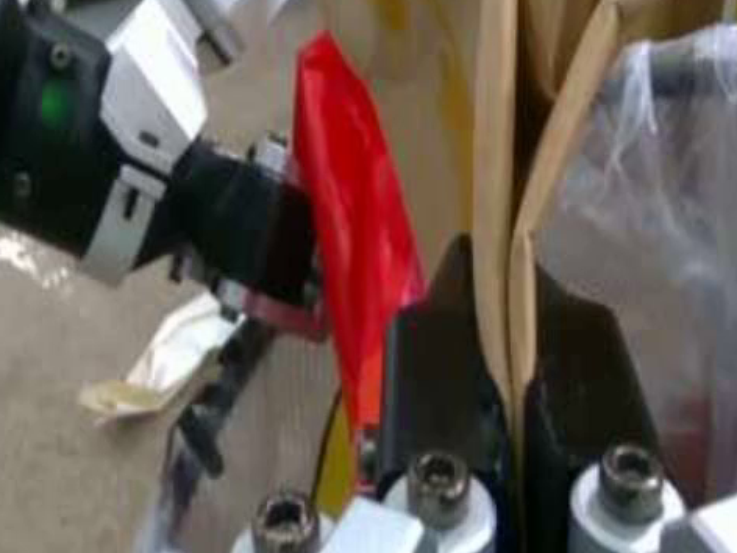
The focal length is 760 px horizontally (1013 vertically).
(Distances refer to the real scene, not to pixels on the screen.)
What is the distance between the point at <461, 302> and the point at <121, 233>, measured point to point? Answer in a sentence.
In the real scene, the point at <461, 302> and the point at <121, 233> are separated by 5.5 inches, point to point.

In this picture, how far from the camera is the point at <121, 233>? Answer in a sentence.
In this image, the depth of the point at <121, 233> is roughly 8.9 inches.

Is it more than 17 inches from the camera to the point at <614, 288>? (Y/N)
N

